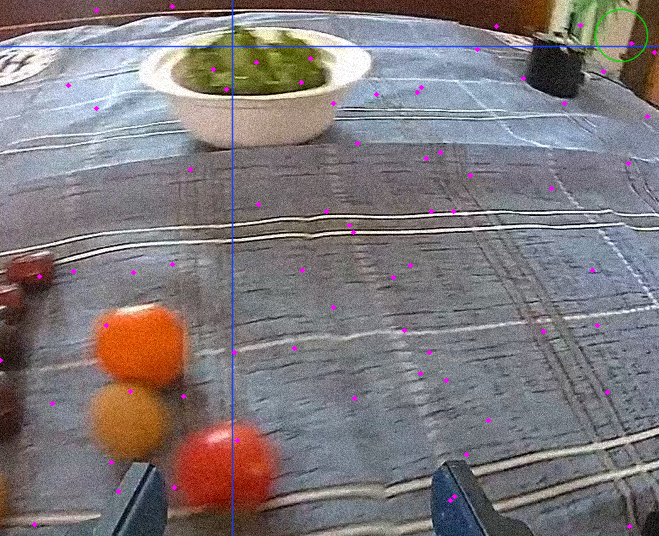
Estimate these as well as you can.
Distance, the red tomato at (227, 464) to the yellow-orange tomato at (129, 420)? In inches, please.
The distance from the red tomato at (227, 464) to the yellow-orange tomato at (129, 420) is 1.9 in.
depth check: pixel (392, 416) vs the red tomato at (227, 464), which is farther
Checking pixel (392, 416) against the red tomato at (227, 464), the farther from the camera turns out to be pixel (392, 416).
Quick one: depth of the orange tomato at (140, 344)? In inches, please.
The orange tomato at (140, 344) is at a depth of 8.2 in.
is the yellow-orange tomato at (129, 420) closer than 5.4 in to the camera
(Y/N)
N.
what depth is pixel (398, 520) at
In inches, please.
Pixel (398, 520) sits 6.9 in from the camera.
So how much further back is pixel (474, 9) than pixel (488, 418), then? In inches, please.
Along the optical axis, pixel (474, 9) is offset behind pixel (488, 418) by 20.4 in.
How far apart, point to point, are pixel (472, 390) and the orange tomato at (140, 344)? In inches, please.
The orange tomato at (140, 344) lies at a distance from pixel (472, 390) of about 5.7 in.
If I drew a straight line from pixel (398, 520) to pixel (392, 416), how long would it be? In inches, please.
Between pixel (398, 520) and pixel (392, 416), the distance is 1.8 in.
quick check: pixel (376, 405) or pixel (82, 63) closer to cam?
Comparing pixel (376, 405) and pixel (82, 63), the smaller distance from the camera belongs to pixel (376, 405).
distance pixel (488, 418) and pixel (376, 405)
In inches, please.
The actual distance between pixel (488, 418) and pixel (376, 405) is close to 1.9 in.
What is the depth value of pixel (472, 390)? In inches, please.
Along the camera's viewing axis, pixel (472, 390) is 8.7 in out.
